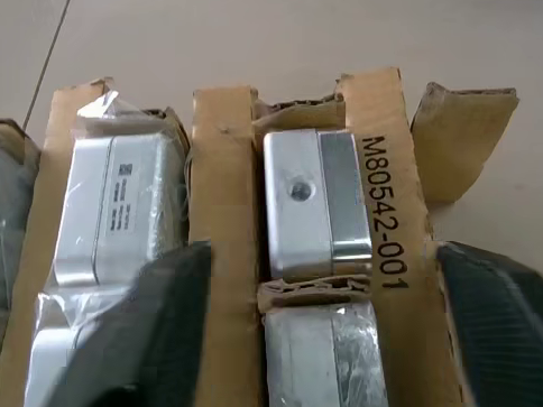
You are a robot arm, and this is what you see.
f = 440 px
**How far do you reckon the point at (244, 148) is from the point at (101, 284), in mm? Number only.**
51

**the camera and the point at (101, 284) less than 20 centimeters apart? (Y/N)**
Y.

